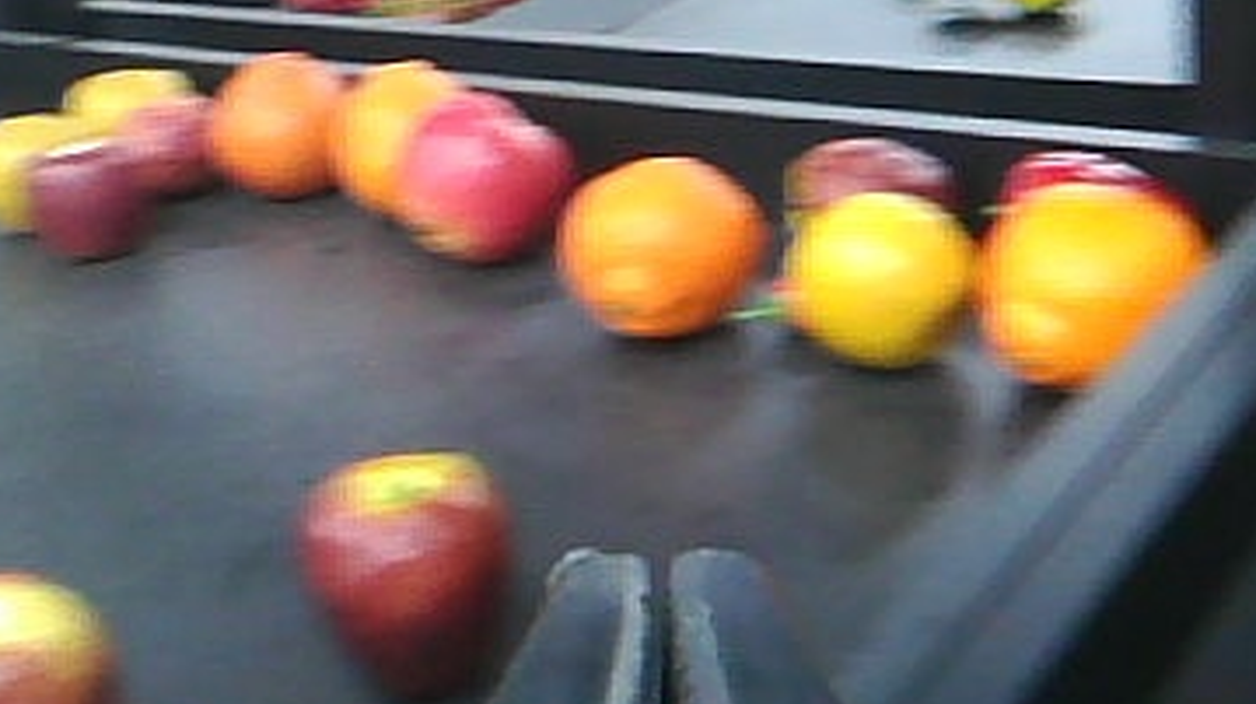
Prompt: Which of the two gets the smaller horizontal pixel coordinate, the lemon or the dark apple?
Response: The dark apple

Prompt: From the camera's view, the space between the lemon and the dark apple lies on which side of the dark apple, left or right?
Response: Right

